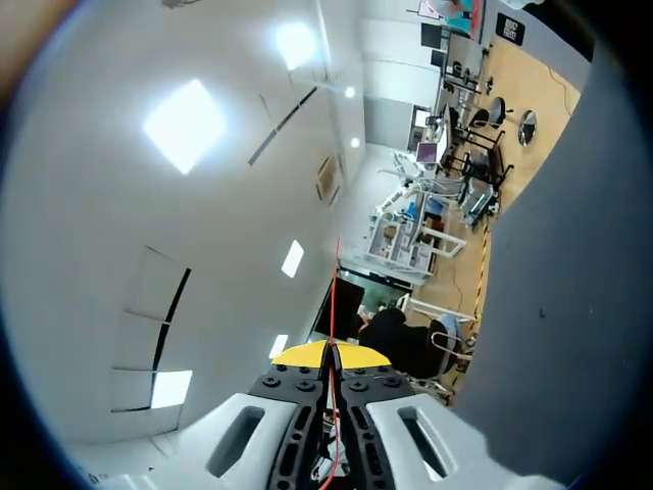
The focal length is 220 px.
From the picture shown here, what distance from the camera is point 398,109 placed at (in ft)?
13.806

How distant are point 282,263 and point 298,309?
1.879 metres

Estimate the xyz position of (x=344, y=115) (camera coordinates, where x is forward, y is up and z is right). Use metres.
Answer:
(3.657, 2.630, 0.245)

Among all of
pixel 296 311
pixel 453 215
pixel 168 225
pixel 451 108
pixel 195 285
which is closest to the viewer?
pixel 168 225

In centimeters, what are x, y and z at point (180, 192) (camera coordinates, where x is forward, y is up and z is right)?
(138.8, 46.3, -123.3)

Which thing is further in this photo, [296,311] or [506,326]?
[296,311]

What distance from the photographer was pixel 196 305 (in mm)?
1915

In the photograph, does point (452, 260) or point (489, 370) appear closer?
point (489, 370)

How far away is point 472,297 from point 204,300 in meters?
2.875

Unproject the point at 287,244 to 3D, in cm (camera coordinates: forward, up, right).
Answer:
(350.7, 8.2, -73.8)

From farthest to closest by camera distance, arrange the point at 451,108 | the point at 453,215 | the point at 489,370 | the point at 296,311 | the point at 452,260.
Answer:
the point at 296,311 → the point at 453,215 → the point at 452,260 → the point at 451,108 → the point at 489,370

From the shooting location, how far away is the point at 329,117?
10.769ft

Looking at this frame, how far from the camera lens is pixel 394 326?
133.2 cm

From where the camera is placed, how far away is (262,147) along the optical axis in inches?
84.69

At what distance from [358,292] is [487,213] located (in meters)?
1.698

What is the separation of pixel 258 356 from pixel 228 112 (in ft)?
13.340

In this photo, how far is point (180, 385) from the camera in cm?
166.4

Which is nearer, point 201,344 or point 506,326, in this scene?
point 506,326

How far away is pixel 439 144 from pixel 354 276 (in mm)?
4752

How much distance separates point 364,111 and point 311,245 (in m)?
3.688

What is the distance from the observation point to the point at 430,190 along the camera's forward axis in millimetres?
2428

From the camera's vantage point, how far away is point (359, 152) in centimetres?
526.8

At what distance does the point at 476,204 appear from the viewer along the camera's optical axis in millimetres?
1970
